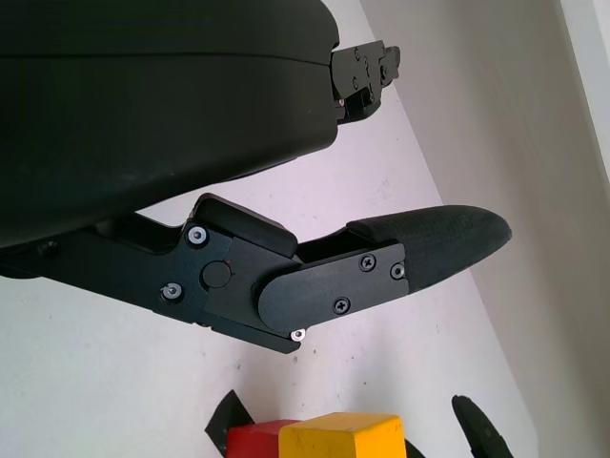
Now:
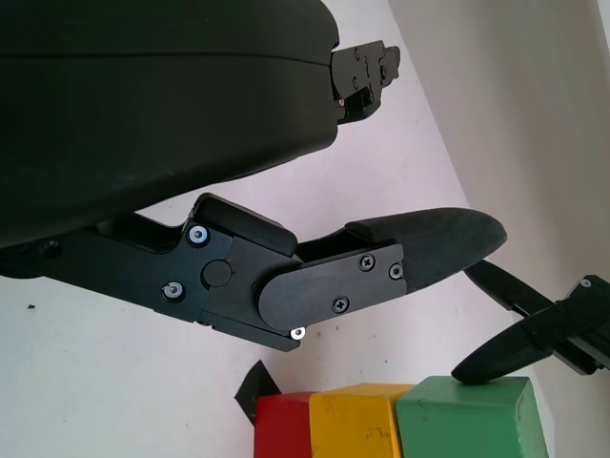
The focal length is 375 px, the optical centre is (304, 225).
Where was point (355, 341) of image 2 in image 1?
[332, 364]
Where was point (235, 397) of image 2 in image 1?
[206, 430]
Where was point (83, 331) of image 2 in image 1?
[42, 370]
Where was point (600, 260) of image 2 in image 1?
[579, 276]
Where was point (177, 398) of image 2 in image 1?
[143, 433]
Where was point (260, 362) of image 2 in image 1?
[232, 391]
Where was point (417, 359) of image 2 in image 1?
[398, 379]
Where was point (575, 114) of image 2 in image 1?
[551, 134]
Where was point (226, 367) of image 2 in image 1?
[196, 399]
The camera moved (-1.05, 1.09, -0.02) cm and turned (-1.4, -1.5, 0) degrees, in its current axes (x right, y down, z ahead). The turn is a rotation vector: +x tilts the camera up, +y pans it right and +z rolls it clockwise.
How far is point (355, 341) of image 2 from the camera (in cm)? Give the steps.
Match in image 1: (332, 364)
Lens distortion: small
Corrected for the turn = (332, 364) rotated by (1.4, 1.5, 0) degrees = (342, 354)
Shift in x = 342 − 355 = -13 px
Pixels from centre = 342 − 304 = 38 px
Depth = (focal length × move right − pixels from centre × move ahead) ÷ shift = (375 × (-1.05) − 38 × (-0.02)) ÷ (-13) = (-393.75 − (-0.76)) ÷ (-13) = -392.99 ÷ (-13) = 30.2 cm
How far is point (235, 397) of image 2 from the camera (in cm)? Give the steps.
Match in image 1: (206, 430)
Lens distortion: small
Corrected for the turn = (206, 430) rotated by (1.4, 1.5, 0) degrees = (218, 417)
Shift in y = 417 − 397 = 20 px
Pixels from centre = 417 − 225 = 192 px
Depth = (focal length × move down − pixels from centre × move ahead) ÷ shift = (375 × 1.09 − 192 × (-0.02)) ÷ 20 = (408.75 − (-3.84)) ÷ 20 = 412.59 ÷ 20 = 20.6 cm
